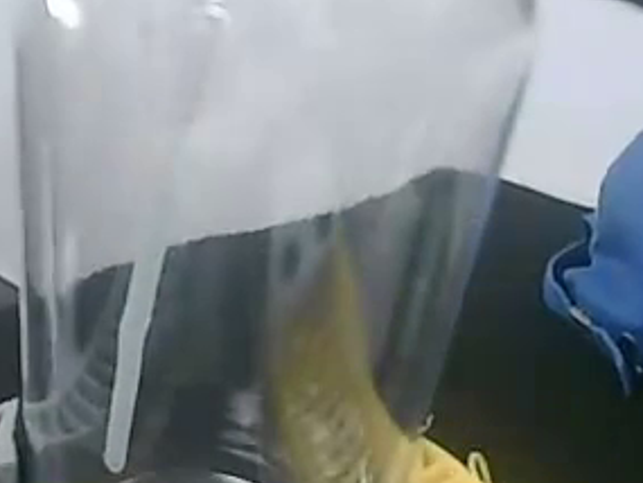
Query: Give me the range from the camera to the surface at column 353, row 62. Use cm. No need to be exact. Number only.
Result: 8
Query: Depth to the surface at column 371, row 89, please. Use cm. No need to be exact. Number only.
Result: 8
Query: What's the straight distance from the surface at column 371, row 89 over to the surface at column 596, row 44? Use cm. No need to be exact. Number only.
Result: 74
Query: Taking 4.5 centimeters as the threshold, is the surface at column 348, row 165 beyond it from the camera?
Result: yes
